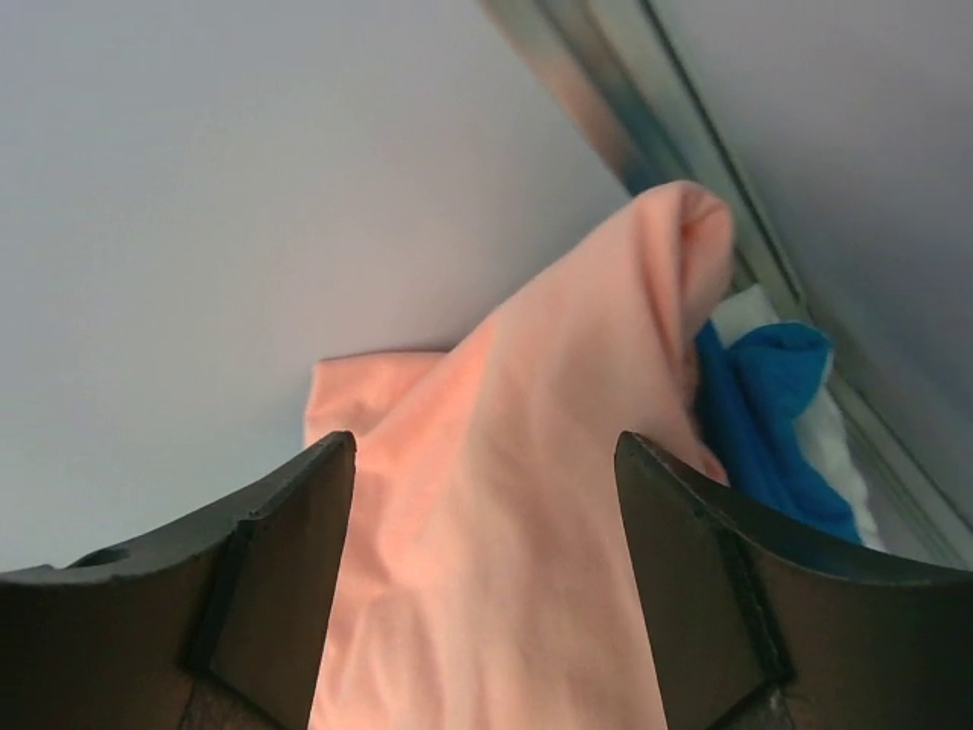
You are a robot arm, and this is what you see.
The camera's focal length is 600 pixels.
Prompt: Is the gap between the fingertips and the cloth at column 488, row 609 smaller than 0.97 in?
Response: no

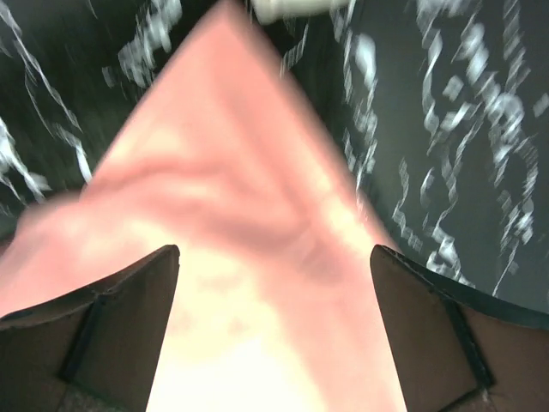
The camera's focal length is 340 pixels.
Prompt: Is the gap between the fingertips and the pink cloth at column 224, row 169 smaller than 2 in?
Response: no

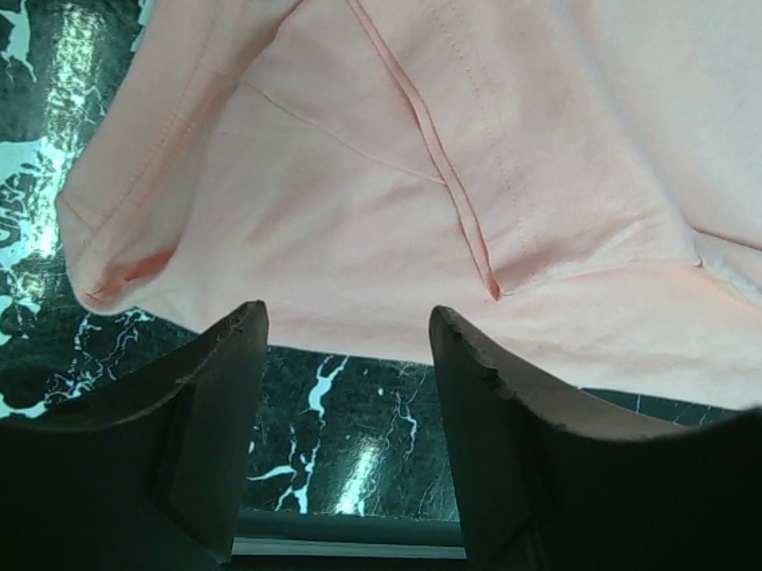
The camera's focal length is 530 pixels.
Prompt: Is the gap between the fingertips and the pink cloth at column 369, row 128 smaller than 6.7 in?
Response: yes

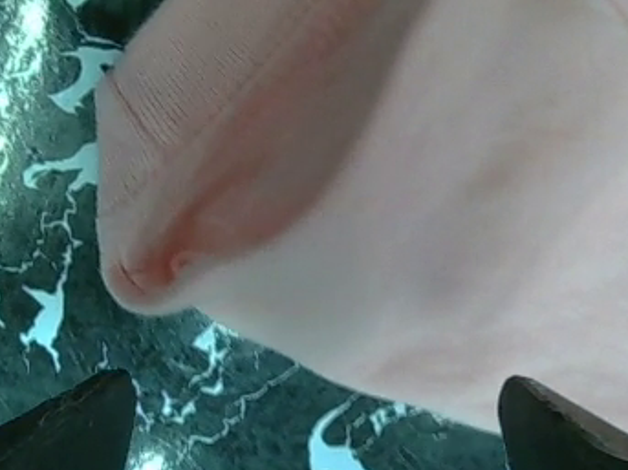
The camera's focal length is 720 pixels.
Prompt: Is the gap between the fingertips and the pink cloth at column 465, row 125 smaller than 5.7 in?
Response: yes

